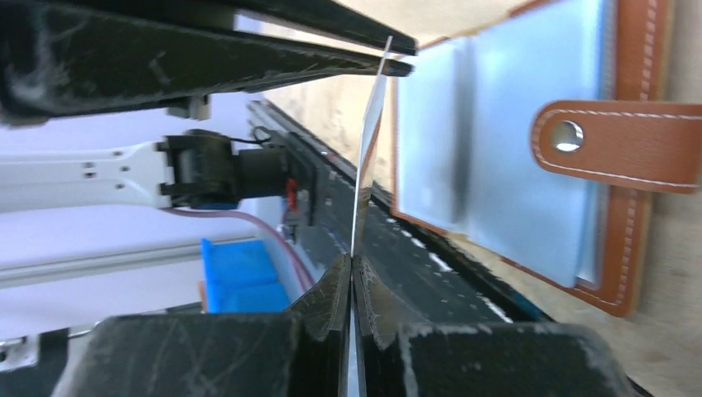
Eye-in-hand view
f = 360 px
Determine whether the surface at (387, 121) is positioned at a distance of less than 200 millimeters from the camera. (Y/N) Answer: N
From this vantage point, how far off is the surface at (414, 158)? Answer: 8.3 inches
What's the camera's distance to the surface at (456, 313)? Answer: 7.9 inches
